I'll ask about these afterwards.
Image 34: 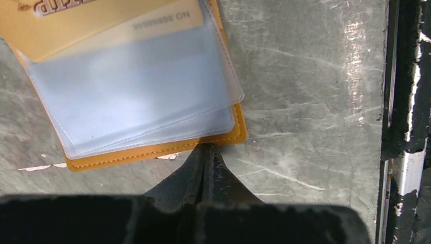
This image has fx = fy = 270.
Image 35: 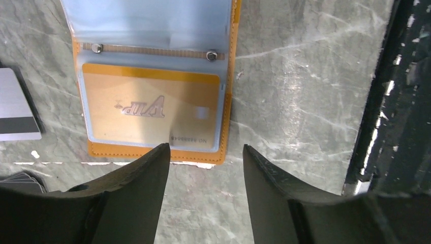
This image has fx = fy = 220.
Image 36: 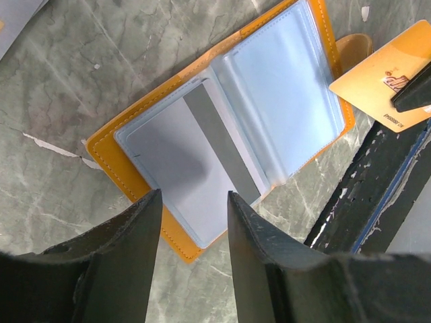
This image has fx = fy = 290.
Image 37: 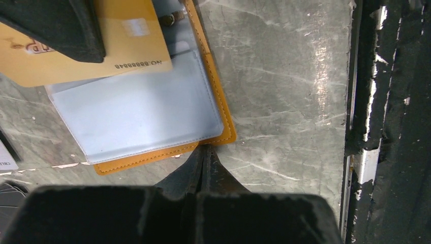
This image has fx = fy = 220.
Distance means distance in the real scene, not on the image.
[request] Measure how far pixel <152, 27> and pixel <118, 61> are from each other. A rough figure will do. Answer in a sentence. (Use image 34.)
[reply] I'd say 2 cm.
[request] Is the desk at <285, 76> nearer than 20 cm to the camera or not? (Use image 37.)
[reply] yes
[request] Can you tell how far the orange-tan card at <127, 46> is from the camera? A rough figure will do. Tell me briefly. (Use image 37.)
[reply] Roughly 10 cm from the viewpoint.
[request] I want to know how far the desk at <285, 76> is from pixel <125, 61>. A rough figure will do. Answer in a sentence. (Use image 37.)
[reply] It's about 9 cm.
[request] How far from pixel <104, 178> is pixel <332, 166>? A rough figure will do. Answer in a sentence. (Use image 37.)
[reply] The distance is about 17 cm.
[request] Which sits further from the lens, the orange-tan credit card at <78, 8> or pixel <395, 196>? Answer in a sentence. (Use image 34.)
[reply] Pixel <395, 196> is farther.
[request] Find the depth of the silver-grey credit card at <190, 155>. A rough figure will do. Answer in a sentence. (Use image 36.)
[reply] It's roughly 16 cm from the lens.
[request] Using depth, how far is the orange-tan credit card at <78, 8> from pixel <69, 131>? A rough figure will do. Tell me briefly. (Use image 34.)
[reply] approx 6 cm
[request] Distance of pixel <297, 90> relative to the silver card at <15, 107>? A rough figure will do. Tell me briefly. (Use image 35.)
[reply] Best guess: 20 cm.
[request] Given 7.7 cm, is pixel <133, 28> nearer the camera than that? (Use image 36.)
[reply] no
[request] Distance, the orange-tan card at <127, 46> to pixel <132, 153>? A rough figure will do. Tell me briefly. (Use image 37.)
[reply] About 7 cm apart.
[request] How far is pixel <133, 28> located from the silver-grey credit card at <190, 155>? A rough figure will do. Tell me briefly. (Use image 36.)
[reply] Around 7 cm.
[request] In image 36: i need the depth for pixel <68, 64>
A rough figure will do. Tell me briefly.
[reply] 13 cm.
